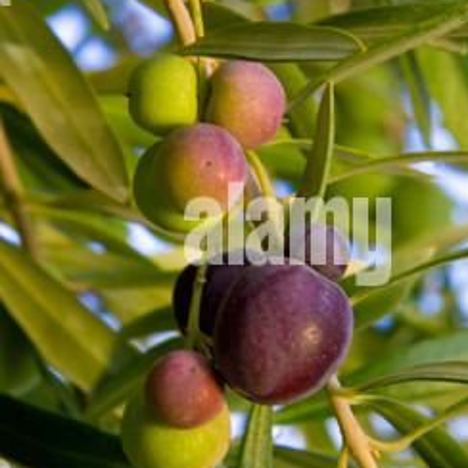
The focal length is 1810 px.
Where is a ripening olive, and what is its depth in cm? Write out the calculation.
Position in the image: (163, 93)
Endpoints: (154, 133), (171, 54)
Size in the image = sqrt((171 - 154)**2 + (133 - 54)**2) = 81 px
Actual size ~ 1.5 cm
Depth = focal length * actual size / size in the image = 1810 * 1.5 / 81 = 33.5 cm
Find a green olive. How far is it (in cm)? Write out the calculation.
Position in the image: (173, 444)
Endpoints: (121, 434), (225, 453)
Size in the image = sqrt((225 - 121)**2 + (453 - 434)**2) = 106 px
Actual size ~ 1.9 cm
Depth = focal length * actual size / size in the image = 1810 * 1.9 / 106 = 32.4 cm
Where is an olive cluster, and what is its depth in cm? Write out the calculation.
Position in the image: (233, 288)
Endpoints: (217, 70), (225, 453)
Size in the image = sqrt((225 - 217)**2 + (453 - 70)**2) = 383 px
Actual size ~ 6.8 cm
Depth = focal length * actual size / size in the image = 1810 * 6.8 / 383 = 32.1 cm
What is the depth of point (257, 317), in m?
0.308
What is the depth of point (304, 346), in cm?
31.1
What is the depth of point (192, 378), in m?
0.320
